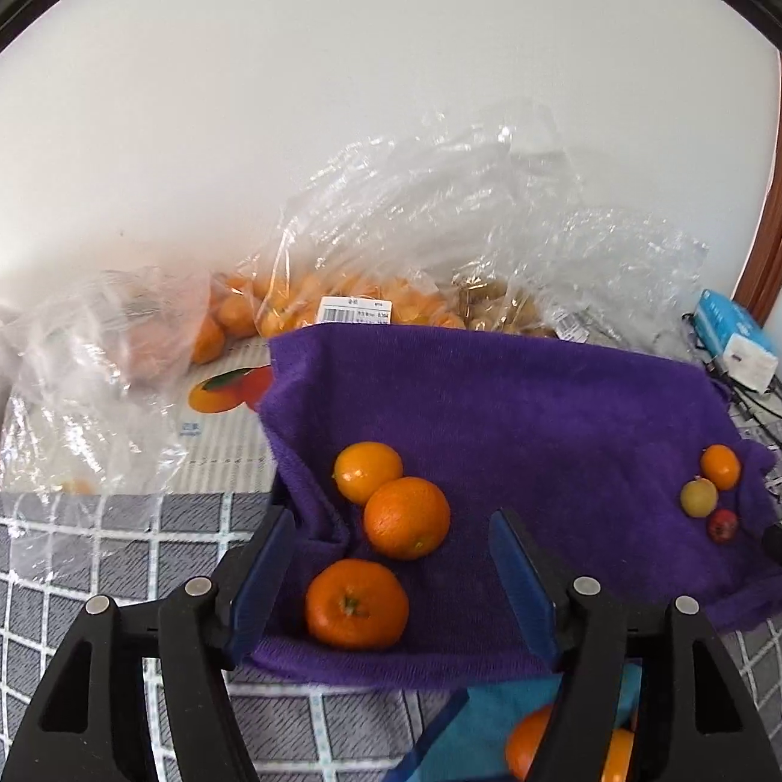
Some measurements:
### Give me the width of the small orange near (409,514), please.
[A] 1.2cm
[B] 2.1cm
[C] 3.8cm
[D] 6.9cm
C

### the depth at the purple towel near (583,438)?
[A] 9.0cm
[B] 22.6cm
[C] 14.3cm
B

